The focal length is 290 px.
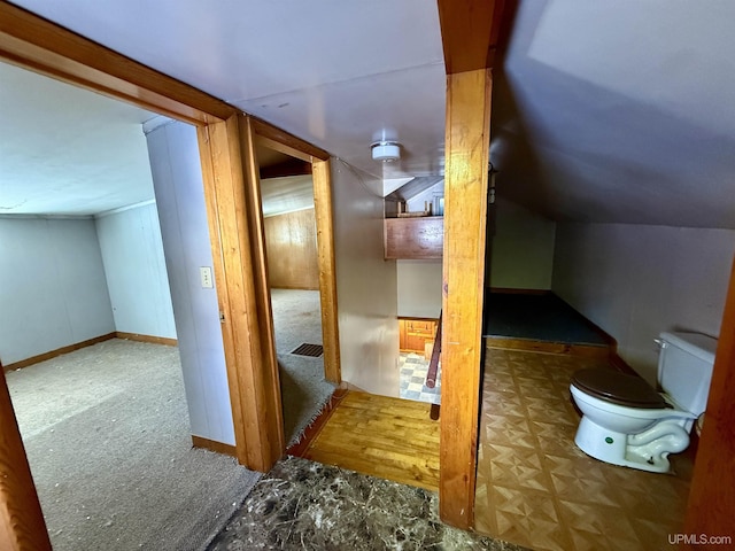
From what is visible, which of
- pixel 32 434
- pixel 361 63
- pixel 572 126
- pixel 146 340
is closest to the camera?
pixel 361 63

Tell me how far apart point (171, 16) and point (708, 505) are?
58.6 inches

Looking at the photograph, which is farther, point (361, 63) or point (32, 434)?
point (32, 434)

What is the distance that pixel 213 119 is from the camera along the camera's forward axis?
1.35 meters

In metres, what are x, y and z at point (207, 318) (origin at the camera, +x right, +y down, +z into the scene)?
(-0.90, 0.24, 1.64)

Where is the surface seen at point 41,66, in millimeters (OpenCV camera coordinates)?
(-951, -612, 857)

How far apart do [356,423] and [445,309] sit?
134 centimetres

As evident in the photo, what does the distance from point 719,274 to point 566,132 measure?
1.26 meters

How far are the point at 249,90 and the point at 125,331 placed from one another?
418cm

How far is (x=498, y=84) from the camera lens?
1153 millimetres

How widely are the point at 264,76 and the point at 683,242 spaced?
103 inches

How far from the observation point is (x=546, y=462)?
66.9 inches

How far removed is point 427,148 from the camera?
2229 millimetres

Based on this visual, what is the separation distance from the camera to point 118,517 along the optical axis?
140 centimetres

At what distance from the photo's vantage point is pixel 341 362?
259cm

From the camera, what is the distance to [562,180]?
228 centimetres

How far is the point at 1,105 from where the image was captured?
3.75ft

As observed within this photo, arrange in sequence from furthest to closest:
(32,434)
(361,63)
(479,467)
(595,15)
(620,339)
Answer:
(620,339), (32,434), (479,467), (361,63), (595,15)

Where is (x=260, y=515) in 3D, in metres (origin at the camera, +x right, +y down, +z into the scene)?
(-0.51, 1.15, 1.40)

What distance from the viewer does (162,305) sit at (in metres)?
3.62

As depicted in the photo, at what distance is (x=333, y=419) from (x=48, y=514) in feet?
4.87

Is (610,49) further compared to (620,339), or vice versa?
(620,339)

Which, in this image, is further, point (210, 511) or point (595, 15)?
point (210, 511)
